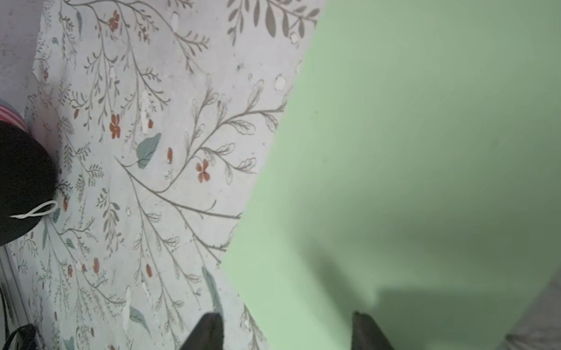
Estimate the distance from the camera to the spot at (28, 103). Tell me briefly. Around 14.8 inches.
What's the front-to-back distance from the spot at (399, 232) to the spot at (60, 146), relative to the camera? Tell me briefly. by 8.1 inches
If I'm looking through this camera, how far away is the spot at (115, 153)? Tell me briefly. 9.2 inches.
The spot at (493, 277) or the spot at (289, 17): which one is farther away from the camera? Tell me briefly. The spot at (289, 17), it's more distant.
What is the distance between the camera and the spot at (121, 129)? Tell me briefly. Somewhere near 9.0 inches.
